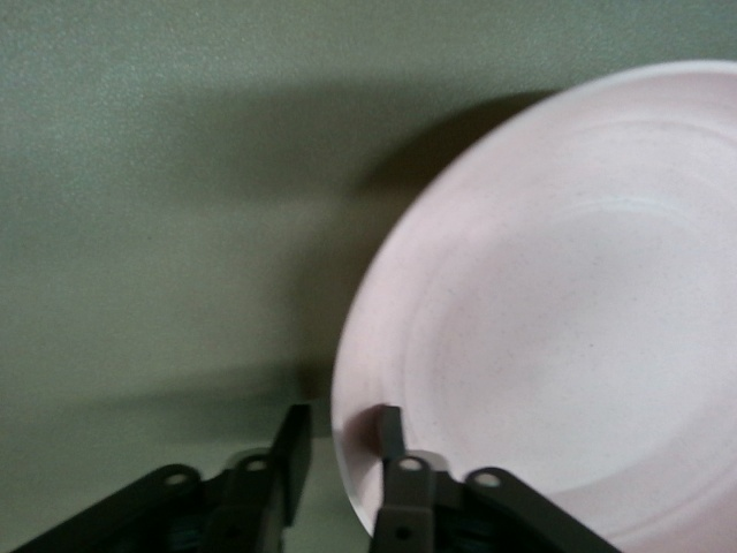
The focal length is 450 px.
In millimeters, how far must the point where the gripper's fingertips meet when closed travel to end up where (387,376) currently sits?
38

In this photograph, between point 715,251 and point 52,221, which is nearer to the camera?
point 52,221

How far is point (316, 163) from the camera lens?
0.134 metres

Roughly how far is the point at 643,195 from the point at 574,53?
52 millimetres

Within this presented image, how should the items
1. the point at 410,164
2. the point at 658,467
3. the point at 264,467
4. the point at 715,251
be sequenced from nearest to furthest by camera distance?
the point at 264,467 < the point at 410,164 < the point at 715,251 < the point at 658,467

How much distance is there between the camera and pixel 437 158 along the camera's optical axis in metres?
0.139

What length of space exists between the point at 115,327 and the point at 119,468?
0.056 metres

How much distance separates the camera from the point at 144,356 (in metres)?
0.146

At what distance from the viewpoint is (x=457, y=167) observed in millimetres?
122

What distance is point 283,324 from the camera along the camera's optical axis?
150mm

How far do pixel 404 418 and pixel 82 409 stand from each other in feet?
0.361

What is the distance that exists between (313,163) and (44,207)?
78 millimetres

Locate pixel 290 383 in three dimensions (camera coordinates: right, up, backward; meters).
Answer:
(-0.029, -0.036, -0.158)

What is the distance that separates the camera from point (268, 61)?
0.123m

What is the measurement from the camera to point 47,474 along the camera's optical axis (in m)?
0.155

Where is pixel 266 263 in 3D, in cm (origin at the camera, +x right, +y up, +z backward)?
(-3.4, 0.6, -14.2)

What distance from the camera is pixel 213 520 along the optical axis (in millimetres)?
89

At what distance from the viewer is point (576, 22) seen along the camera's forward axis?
0.132 metres

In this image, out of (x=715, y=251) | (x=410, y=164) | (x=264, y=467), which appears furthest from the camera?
(x=715, y=251)

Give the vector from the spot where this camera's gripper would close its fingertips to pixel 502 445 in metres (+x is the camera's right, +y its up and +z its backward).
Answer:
(0.061, -0.002, -0.009)

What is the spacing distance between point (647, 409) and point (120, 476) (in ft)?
0.676

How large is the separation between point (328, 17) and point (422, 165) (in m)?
0.049

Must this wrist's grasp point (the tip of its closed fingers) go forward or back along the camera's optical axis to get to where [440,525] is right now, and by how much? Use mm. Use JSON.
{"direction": "back", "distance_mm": 57}

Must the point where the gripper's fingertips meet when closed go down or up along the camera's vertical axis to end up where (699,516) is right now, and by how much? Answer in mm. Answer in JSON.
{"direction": "down", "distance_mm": 40}

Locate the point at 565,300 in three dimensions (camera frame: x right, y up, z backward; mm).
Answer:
(69, -7, -158)

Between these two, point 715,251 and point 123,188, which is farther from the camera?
point 715,251

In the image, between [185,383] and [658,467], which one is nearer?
[185,383]
